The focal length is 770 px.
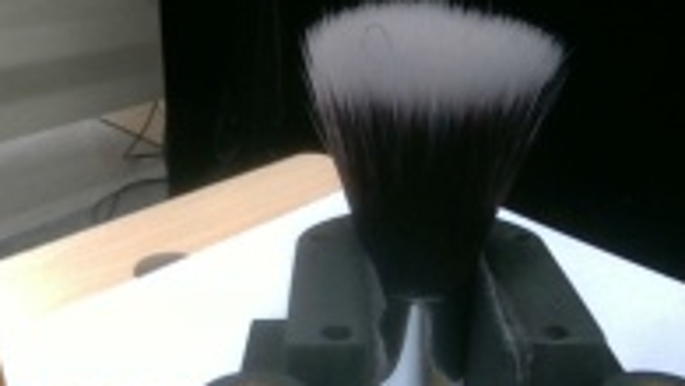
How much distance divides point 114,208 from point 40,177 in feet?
0.665

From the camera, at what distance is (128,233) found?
0.577 meters

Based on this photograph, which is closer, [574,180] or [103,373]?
[103,373]

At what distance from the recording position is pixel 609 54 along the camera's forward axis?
113.2 cm

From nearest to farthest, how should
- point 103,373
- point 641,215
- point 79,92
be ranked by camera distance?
point 103,373 < point 641,215 < point 79,92

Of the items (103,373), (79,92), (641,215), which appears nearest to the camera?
(103,373)

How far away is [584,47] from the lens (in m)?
1.155

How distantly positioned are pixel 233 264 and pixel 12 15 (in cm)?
130.7

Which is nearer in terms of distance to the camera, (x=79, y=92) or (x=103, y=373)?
(x=103, y=373)

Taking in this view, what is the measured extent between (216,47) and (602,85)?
0.737 meters

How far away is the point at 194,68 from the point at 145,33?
0.478 m

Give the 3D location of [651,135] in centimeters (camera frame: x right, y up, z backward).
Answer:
(44.9, 8.3, -111.1)

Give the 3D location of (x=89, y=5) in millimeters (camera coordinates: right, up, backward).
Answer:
(-571, 423, -1742)

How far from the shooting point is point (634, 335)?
49.2 centimetres

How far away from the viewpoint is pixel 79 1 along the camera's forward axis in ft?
5.634

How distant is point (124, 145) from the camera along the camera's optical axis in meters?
2.188

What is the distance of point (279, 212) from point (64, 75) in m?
1.290

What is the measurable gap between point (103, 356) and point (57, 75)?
1.457 metres

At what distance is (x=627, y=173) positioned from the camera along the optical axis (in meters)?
1.147

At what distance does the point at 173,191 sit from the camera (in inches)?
63.10

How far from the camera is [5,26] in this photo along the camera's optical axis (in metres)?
1.587

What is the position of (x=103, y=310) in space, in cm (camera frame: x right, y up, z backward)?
(-14.3, -7.1, -45.3)
